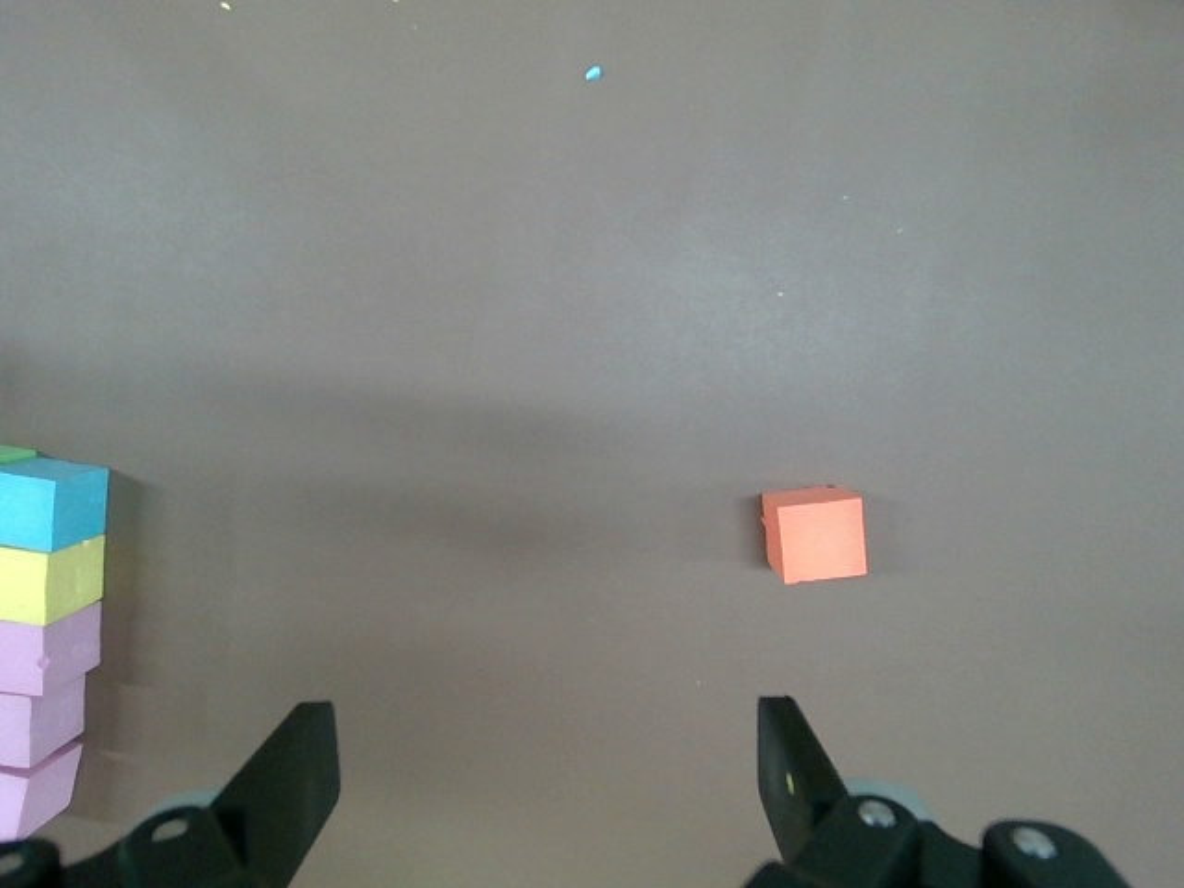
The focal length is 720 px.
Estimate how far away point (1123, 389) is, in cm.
55.1
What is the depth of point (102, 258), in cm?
57.6
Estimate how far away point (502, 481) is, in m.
0.586
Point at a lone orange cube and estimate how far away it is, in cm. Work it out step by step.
Position in the image: (814, 537)
Edges: (809, 487), (819, 579)
Span in pixels = √((819 - 809)² + (579 - 487)²) = 93 px
True span ≈ 7.0 cm
Distance from the camera = focal length × true span / span in pixels = 720 × 7.0 / 93 = 54.2 cm
